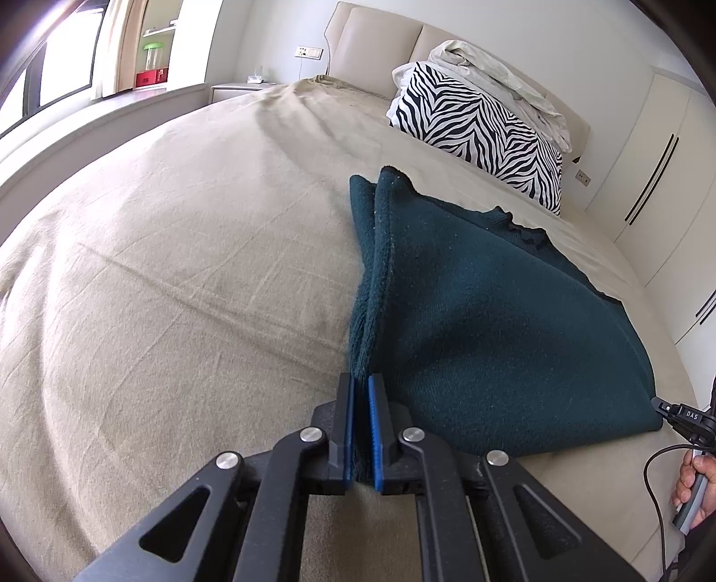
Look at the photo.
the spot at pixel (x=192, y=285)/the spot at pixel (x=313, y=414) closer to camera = The spot at pixel (x=313, y=414)
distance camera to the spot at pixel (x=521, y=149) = 60 cm
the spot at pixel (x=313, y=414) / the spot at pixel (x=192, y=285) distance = 9 cm
